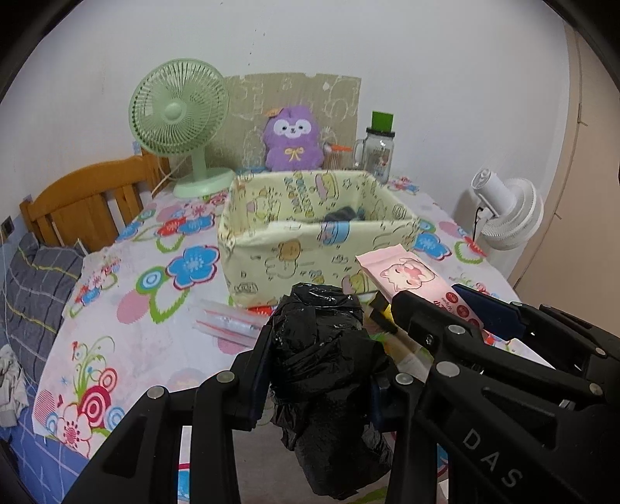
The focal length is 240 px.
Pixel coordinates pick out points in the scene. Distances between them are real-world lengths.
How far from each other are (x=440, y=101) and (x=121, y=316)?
3.025 feet

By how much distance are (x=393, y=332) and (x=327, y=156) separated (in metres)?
0.496

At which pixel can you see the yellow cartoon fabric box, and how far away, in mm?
(310, 252), 216 mm

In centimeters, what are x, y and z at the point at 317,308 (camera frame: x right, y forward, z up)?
(0.2, 10.9, -1.7)

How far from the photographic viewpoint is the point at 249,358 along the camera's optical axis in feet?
0.282

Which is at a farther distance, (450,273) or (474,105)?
(474,105)

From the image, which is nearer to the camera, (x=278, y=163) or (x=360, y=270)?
(x=360, y=270)

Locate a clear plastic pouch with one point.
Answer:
(229, 322)

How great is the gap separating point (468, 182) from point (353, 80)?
0.561m

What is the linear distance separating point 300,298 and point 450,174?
0.845 meters

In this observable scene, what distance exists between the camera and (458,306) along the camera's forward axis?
117 millimetres

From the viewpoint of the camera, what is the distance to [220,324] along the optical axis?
20.8cm

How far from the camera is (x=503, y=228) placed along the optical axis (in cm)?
58.0

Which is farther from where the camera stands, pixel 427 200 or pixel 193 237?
pixel 427 200

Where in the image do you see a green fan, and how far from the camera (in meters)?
(181, 124), 0.341 meters

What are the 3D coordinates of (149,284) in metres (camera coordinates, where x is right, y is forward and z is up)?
(-0.226, 0.274, -0.019)

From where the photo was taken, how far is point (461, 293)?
124 mm

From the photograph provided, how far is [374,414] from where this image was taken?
67mm

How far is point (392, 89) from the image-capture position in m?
0.509

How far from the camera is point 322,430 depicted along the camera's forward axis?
0.076 metres
